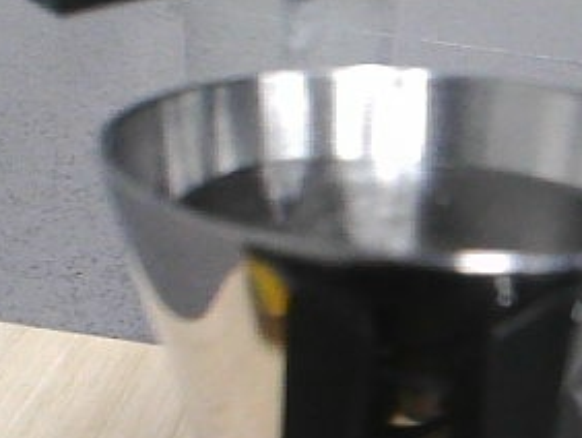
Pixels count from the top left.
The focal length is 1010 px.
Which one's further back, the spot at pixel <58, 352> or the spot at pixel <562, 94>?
The spot at pixel <58, 352>.
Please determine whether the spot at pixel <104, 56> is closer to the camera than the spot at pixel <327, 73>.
No.
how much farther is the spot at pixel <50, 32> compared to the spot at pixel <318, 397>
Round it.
Around 25in.
